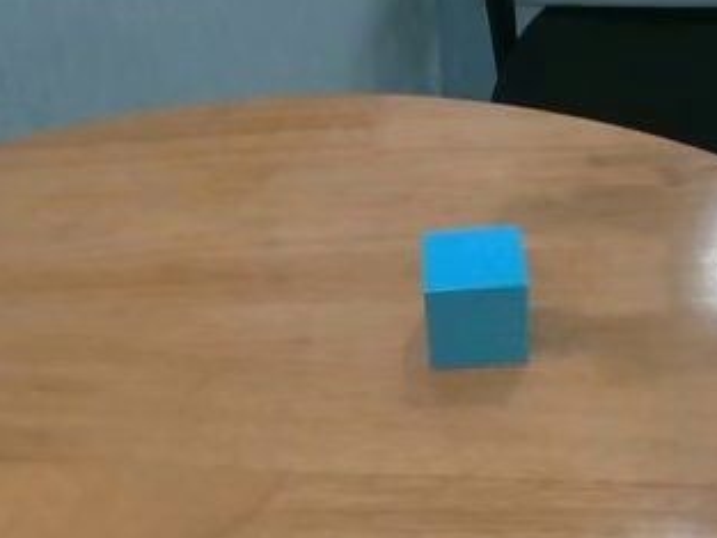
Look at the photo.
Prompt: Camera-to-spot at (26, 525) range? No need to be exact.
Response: 24 cm

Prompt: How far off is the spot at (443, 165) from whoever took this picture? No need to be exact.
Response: 37 cm

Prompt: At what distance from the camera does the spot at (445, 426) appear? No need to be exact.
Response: 26 cm

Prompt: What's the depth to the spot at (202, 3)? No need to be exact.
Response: 78 cm

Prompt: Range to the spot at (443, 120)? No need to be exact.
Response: 40 cm

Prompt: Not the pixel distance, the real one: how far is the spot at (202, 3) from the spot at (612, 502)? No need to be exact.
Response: 65 cm

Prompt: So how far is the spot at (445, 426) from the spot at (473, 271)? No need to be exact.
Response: 5 cm

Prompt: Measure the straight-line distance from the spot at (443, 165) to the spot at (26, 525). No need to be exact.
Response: 21 cm

